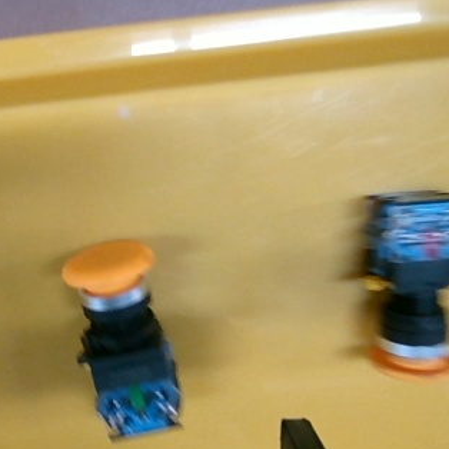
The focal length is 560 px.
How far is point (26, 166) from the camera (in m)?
0.236
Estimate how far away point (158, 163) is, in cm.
23.7
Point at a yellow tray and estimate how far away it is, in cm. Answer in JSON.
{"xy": [226, 140], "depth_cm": 23.5}
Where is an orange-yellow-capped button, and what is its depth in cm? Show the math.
Position in the image: (105, 269)
Opposite edges: (63, 268), (149, 268)
Apparent size = 149 - 63 = 86 px
True size ~ 3.6 cm
Depth = focal length * true size / apparent size = 560 * 3.6 / 86 = 23.4 cm
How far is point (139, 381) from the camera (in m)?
0.229
